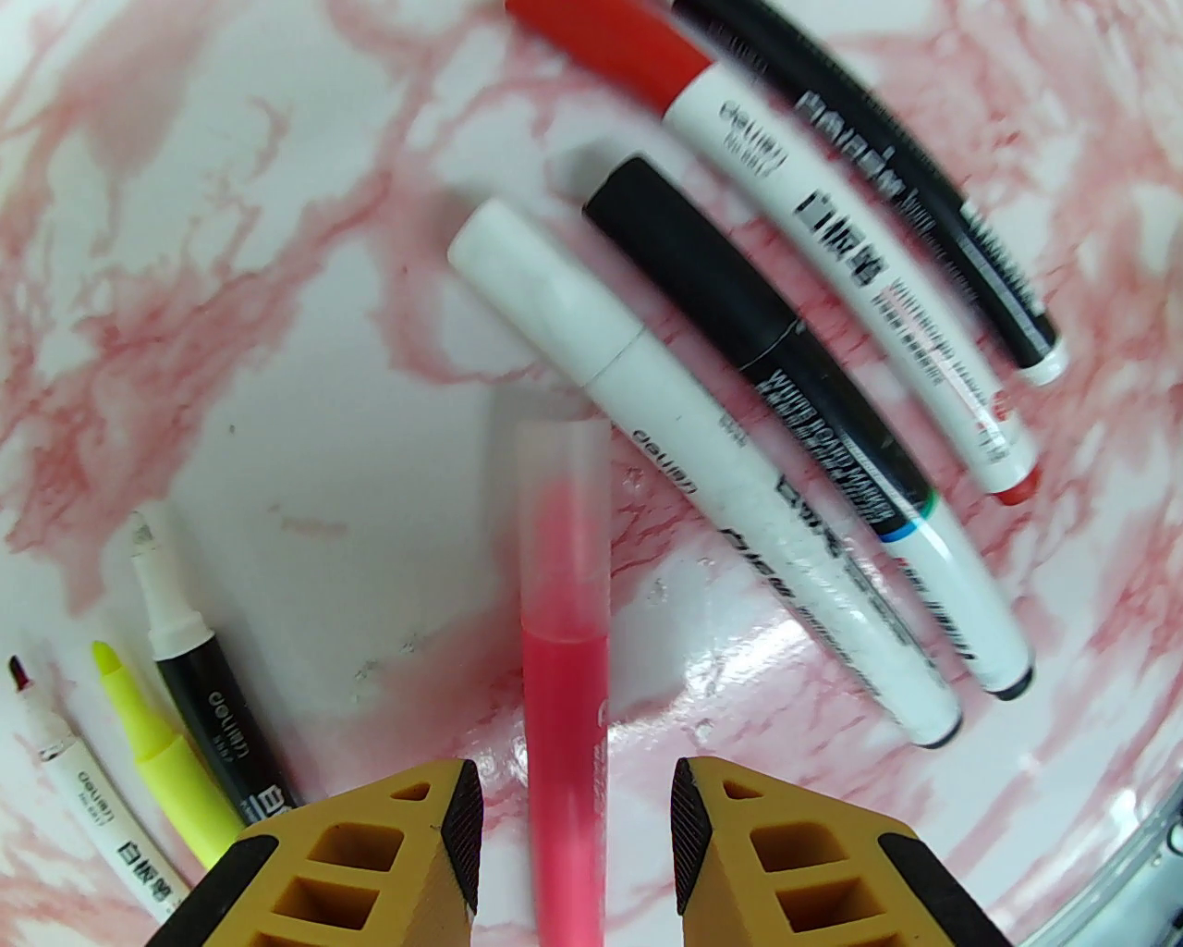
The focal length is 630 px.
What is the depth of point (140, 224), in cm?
9.4
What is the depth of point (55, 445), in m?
0.097
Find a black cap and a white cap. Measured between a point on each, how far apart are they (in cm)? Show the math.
Black cap: at (684, 258), depth ≈ 9.3 cm
White cap: at (545, 286), depth ≈ 9.2 cm
Offset in the image plane ≈ 2.2 cm
Depth offset = 9.3 - 9.2 = 0.1 cm
Total distance = √(offset in the image plane² + depth offset²) = √(2.2² + 0.1²) = 2.2 cm
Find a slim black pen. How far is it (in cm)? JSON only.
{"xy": [889, 183], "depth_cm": 9.8}
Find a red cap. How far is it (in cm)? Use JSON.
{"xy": [613, 41], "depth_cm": 8.8}
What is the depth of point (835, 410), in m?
0.097
